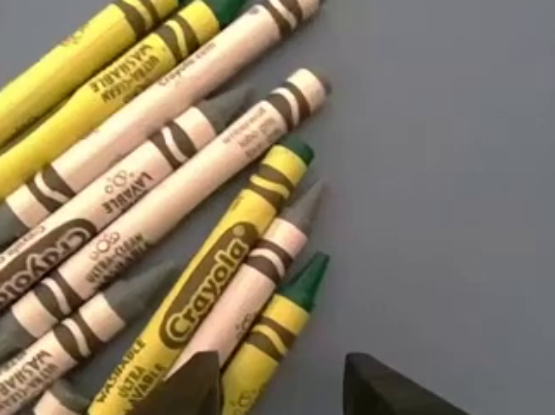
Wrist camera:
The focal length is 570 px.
In which direction and by how much should the end effector translate sideways to align with the yellow crayon at (147, 364)? Use centimetres. Answer: left by 2.8 centimeters
